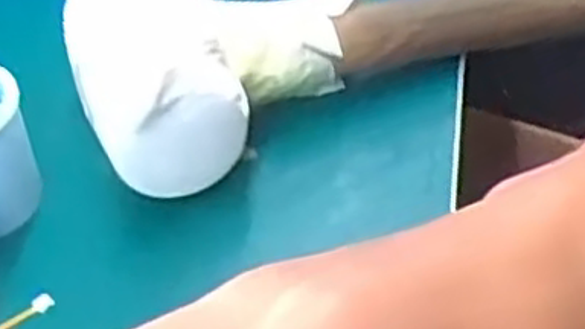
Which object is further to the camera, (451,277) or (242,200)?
(242,200)

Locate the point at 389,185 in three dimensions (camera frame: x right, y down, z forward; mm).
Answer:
(39, 8, 413)

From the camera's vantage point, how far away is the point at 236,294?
0.807ft

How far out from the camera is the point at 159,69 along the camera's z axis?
1.242ft

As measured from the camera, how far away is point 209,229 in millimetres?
400

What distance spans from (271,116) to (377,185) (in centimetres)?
5.9

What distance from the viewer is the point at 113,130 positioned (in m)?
0.382

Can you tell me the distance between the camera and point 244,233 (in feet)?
1.296

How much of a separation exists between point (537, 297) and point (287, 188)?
178 mm

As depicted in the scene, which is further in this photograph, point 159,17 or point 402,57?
point 402,57

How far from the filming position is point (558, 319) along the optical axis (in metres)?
0.245

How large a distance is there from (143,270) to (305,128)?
3.83 inches

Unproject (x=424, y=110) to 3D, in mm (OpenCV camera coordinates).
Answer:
(57, -24, 441)

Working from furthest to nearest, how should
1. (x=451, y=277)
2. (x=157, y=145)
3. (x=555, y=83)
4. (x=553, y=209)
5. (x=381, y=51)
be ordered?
(x=555, y=83) > (x=381, y=51) > (x=157, y=145) > (x=553, y=209) > (x=451, y=277)

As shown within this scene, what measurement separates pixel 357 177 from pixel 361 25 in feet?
0.217

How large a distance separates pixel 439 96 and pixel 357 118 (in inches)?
1.47

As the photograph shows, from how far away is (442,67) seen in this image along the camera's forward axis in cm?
45.6

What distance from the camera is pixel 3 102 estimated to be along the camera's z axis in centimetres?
37.8

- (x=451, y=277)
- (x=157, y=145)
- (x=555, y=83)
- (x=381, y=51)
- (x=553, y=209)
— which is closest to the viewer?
(x=451, y=277)

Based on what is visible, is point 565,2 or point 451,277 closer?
point 451,277

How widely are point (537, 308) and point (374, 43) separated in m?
0.211

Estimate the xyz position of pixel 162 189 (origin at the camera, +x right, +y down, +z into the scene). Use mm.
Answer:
(-51, 10, 394)

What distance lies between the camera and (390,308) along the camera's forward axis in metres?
0.226
